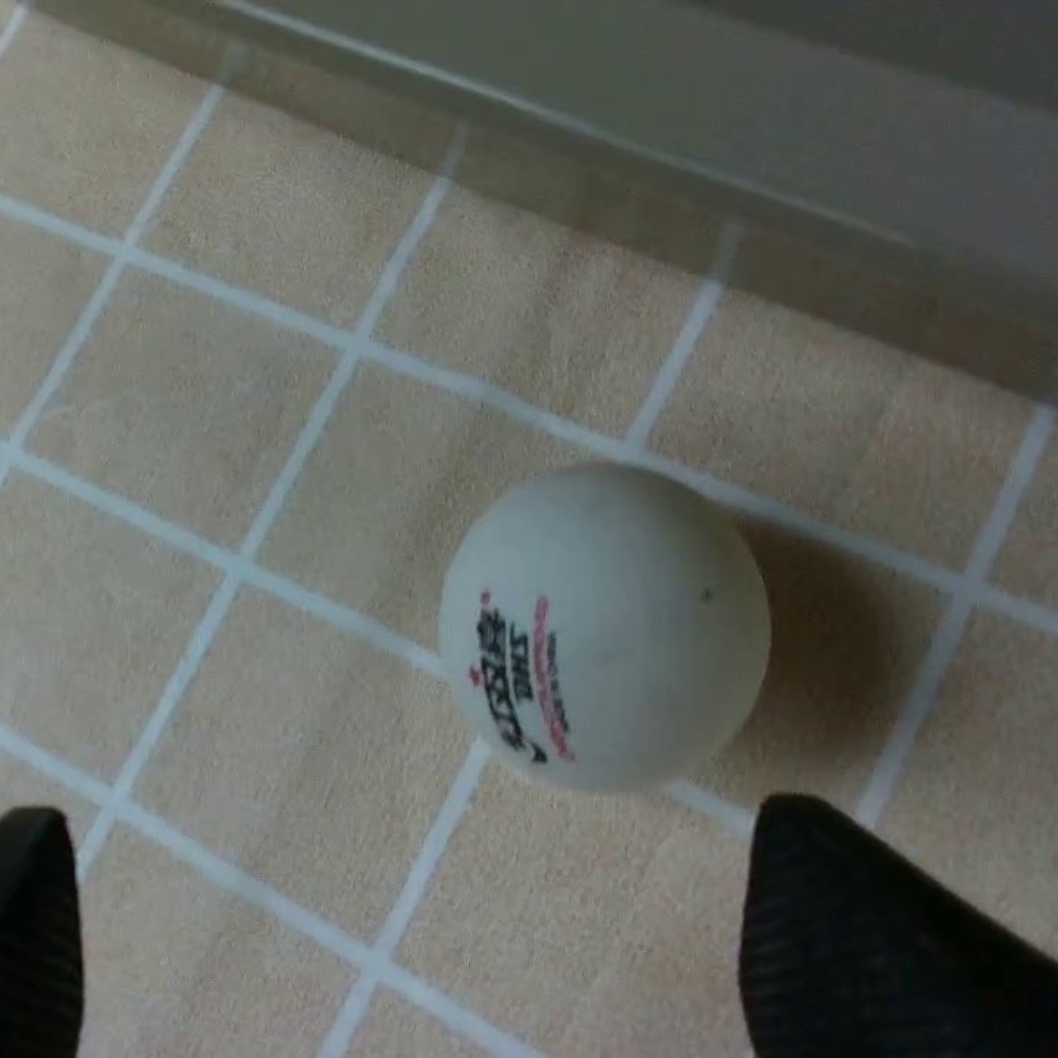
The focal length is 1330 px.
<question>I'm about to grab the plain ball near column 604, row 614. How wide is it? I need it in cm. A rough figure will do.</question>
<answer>4</answer>
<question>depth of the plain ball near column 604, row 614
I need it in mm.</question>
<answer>147</answer>
